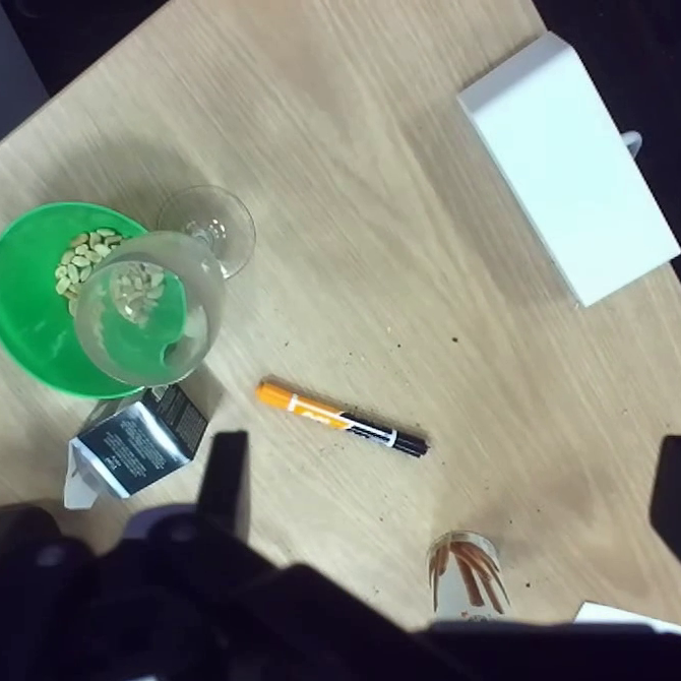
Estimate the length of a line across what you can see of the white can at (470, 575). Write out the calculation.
Real size ≈ 6.1 cm
Edges: (429, 581), (499, 572)
Size in pixels = √((499 − 429)² + (581 − 572)²) = 71 px
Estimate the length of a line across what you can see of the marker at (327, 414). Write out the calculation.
Real size ≈ 15.8 cm
Edges: (256, 389), (426, 450)
Size in pixels = √((426 − 256)² + (450 − 389)²) = 181 px
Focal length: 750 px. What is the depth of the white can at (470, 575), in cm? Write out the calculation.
Depth = focal length × real size ÷ size in pixels = 750 × 6.1 ÷ 71 = 64.4 cm
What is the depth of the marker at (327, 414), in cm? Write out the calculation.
Depth = focal length × real size ÷ size in pixels = 750 × 15.8 ÷ 181 = 65.5 cm
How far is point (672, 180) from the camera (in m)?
1.286
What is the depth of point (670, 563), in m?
0.702
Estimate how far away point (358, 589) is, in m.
0.740
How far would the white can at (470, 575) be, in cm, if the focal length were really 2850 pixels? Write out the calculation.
Depth = focal length × real size ÷ size in pixels = 2850 × 6.1 ÷ 71 = 244.9 cm
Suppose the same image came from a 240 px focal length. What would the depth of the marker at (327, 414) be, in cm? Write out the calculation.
Depth = focal length × real size ÷ size in pixels = 240 × 15.8 ÷ 181 = 21.0 cm
